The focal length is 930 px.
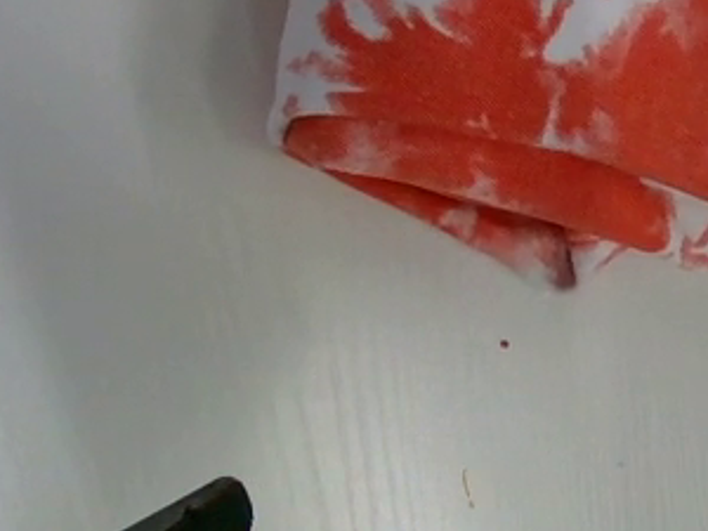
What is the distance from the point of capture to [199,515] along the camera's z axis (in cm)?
12.7

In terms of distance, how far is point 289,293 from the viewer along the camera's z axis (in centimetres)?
25.5

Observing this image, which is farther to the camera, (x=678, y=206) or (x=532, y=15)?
(x=678, y=206)

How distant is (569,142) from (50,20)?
0.13 meters

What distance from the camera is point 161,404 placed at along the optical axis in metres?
0.25

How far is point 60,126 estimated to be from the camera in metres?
0.24

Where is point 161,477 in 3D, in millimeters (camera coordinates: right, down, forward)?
(-49, 55, 246)

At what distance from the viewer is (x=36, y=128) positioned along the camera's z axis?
23.7 cm

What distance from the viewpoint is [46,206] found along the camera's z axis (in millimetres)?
238

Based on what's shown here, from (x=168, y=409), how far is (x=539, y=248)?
0.11 m

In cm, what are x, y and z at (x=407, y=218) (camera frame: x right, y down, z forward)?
(1.5, -1.3, 26.5)

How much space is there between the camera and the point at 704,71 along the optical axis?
0.777ft

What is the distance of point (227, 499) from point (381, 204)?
136 millimetres

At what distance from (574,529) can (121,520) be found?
13.6 cm

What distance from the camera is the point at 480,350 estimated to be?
0.893ft

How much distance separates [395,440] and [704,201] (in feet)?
0.36

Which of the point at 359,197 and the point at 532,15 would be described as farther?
the point at 359,197

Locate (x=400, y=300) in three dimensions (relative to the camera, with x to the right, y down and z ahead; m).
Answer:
(0.013, 0.010, 0.264)

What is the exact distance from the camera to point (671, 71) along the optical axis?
0.23m

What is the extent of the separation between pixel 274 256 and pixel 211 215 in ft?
0.06

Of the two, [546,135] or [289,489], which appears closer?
[546,135]
